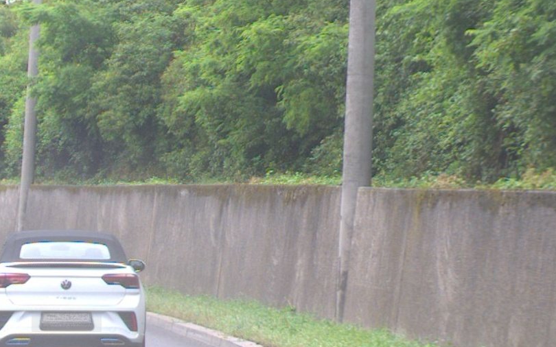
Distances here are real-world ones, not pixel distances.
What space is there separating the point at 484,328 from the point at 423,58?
1193cm

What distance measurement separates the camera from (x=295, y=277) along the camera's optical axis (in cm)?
3597

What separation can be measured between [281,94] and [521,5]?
1870 cm

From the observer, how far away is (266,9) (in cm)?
4352

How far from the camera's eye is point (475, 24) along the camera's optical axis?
94.0 ft

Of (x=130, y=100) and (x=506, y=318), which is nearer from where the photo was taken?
(x=506, y=318)

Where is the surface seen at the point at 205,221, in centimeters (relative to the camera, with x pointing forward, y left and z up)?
(4589, 141, -93)

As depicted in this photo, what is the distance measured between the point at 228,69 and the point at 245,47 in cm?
70

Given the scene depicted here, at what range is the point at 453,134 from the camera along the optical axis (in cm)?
3388

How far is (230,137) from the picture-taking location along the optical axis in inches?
1983

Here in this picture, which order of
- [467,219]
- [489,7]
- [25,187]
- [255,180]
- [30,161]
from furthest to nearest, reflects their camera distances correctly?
[30,161] > [25,187] > [255,180] > [489,7] > [467,219]

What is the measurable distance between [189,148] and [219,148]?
230cm

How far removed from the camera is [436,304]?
81.7 ft

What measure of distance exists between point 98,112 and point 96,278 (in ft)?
122

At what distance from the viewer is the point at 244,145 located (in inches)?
1991

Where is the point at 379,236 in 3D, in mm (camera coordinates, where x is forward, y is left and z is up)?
(29288, -1265, -787)

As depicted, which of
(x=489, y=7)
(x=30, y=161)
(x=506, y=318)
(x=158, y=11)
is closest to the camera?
(x=506, y=318)

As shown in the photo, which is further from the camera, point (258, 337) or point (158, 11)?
point (158, 11)

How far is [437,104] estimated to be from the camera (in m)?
34.2

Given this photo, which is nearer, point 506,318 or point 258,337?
point 506,318

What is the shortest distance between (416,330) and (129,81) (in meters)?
31.6

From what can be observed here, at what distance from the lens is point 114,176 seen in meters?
63.3

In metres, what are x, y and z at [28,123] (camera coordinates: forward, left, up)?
(67.81, 7.19, 1.43)
